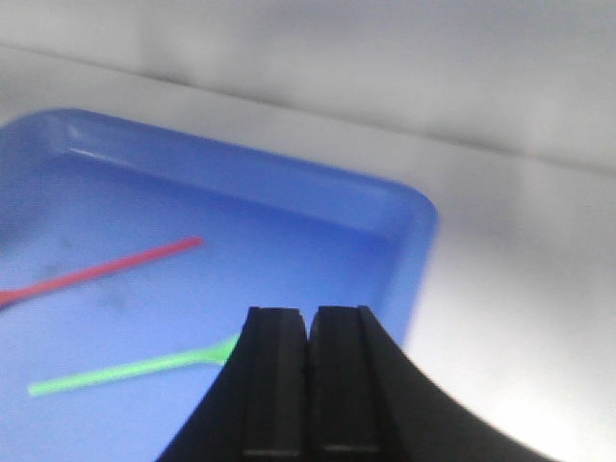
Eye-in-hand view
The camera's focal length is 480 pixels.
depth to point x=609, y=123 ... 37.4 cm
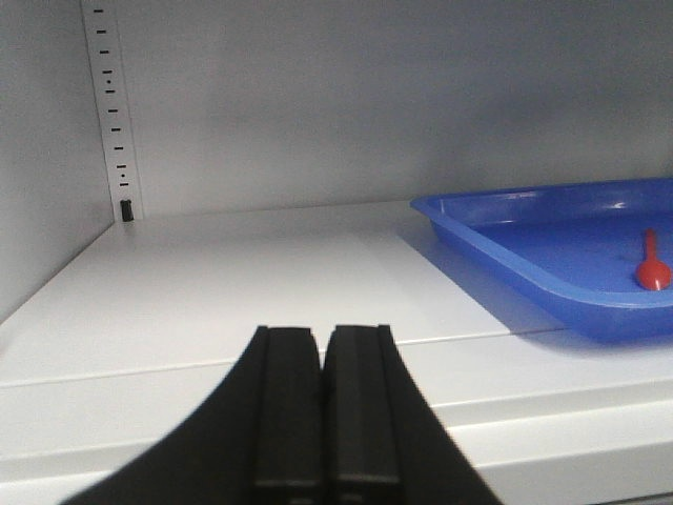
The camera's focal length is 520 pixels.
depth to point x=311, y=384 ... 9.4 cm
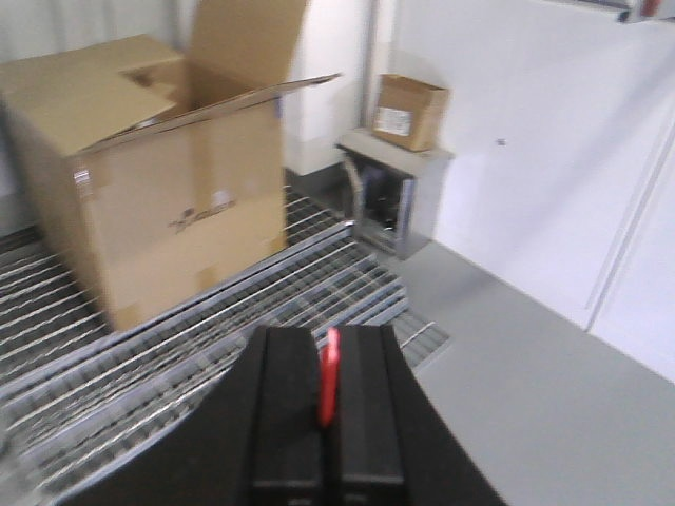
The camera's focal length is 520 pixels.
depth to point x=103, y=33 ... 149.6 cm
